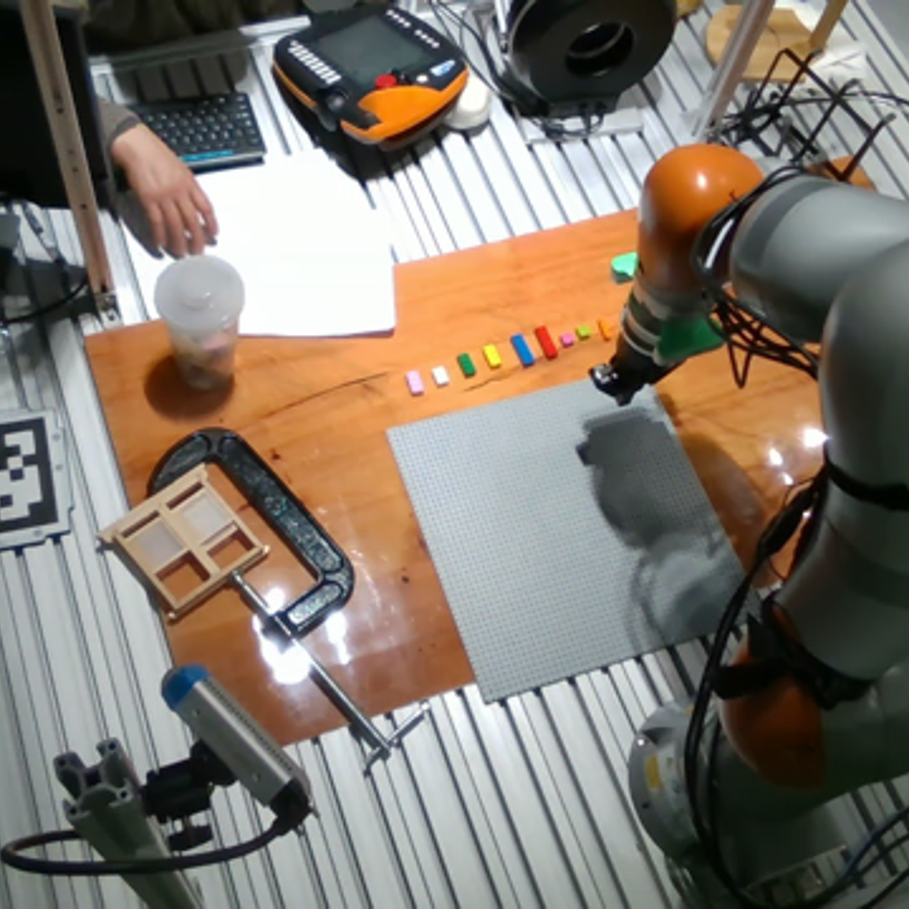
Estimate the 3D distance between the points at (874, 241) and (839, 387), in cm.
16.6
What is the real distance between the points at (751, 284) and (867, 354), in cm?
22.4
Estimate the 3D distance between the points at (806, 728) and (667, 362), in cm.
51.9
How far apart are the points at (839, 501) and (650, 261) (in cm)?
38.4
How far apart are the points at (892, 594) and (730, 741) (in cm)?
20.0
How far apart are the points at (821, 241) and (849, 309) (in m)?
0.150
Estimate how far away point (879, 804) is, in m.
0.990
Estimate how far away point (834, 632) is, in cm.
90.7
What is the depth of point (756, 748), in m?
0.966
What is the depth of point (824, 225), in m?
0.910
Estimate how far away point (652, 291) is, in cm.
121.0
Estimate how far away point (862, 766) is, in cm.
95.3
